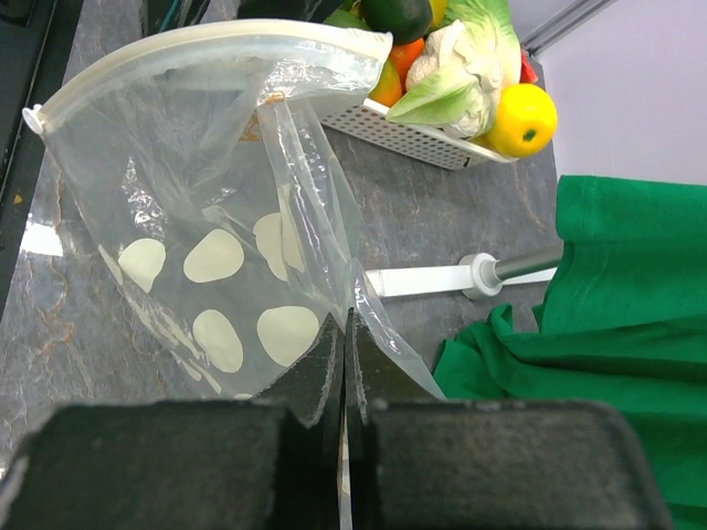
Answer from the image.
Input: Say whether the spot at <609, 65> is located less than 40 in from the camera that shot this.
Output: yes
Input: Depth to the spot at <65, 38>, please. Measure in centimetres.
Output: 35.4 cm
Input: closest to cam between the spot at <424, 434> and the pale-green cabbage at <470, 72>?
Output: the spot at <424, 434>
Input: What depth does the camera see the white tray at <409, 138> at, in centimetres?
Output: 48.0 cm
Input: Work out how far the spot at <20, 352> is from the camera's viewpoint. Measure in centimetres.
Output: 29.1 cm
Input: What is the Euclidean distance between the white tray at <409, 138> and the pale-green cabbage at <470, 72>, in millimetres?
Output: 98 mm
